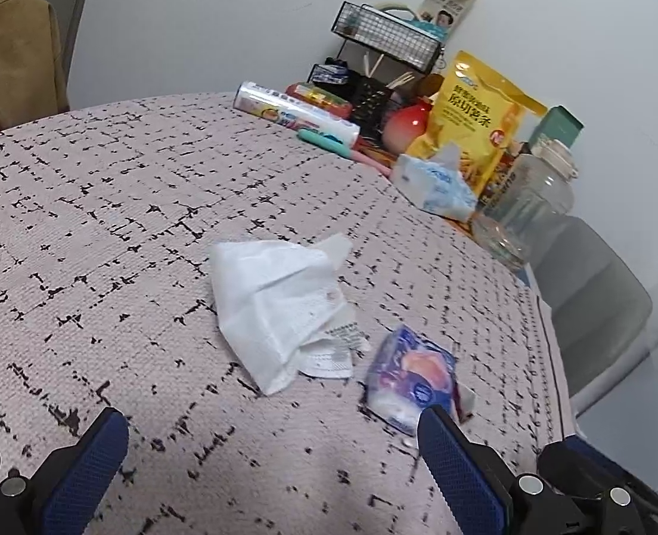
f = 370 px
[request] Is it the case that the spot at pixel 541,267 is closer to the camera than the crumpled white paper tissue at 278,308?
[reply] no
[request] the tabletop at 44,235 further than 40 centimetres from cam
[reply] no
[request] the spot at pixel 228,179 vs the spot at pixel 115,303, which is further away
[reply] the spot at pixel 228,179
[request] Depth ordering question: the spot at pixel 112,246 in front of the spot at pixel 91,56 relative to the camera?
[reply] yes
